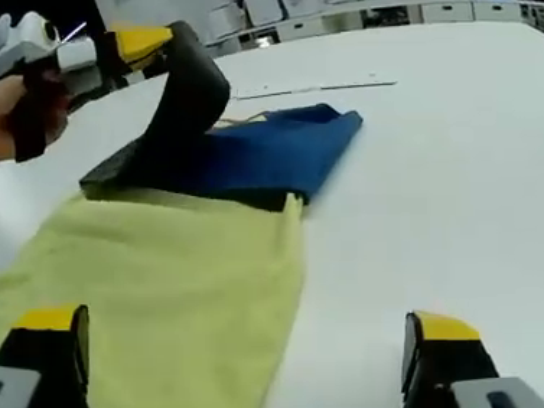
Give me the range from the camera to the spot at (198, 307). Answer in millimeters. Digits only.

171

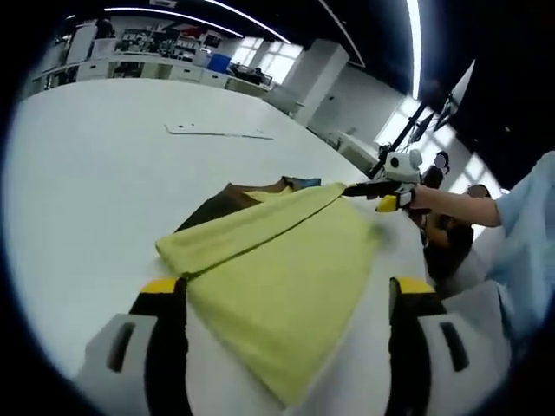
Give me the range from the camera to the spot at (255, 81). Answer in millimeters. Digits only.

2372

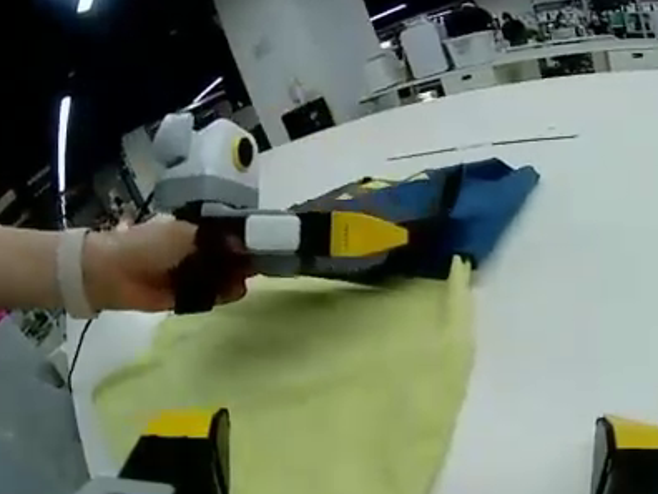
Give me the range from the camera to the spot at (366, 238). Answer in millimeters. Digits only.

212

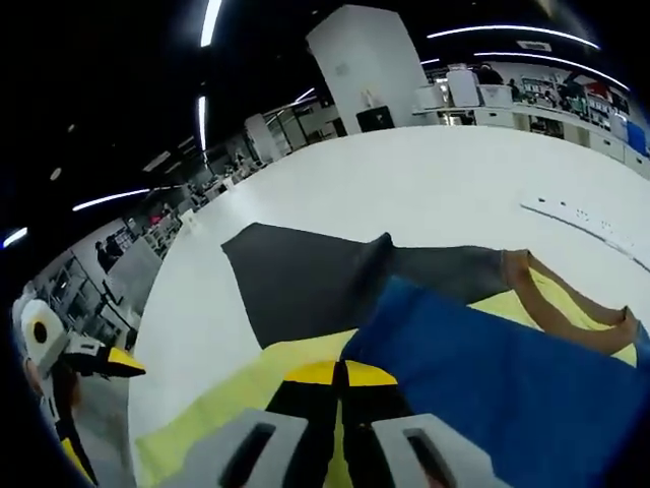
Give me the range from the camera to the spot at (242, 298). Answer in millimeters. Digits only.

226

